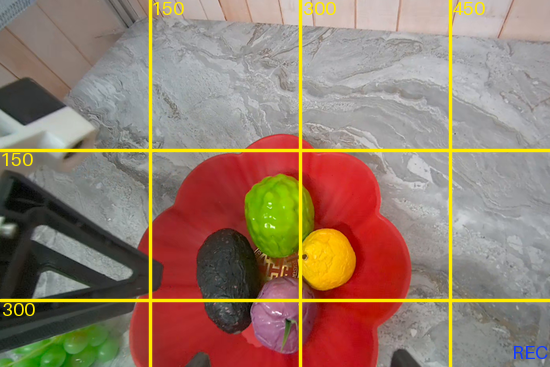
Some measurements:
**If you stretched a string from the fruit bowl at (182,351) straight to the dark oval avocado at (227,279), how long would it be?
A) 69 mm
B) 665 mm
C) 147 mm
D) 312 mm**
A

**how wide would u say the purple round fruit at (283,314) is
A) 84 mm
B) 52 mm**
B

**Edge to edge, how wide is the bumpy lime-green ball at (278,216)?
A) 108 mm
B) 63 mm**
B

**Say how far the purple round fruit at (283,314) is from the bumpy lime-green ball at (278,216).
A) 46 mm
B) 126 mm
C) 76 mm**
C

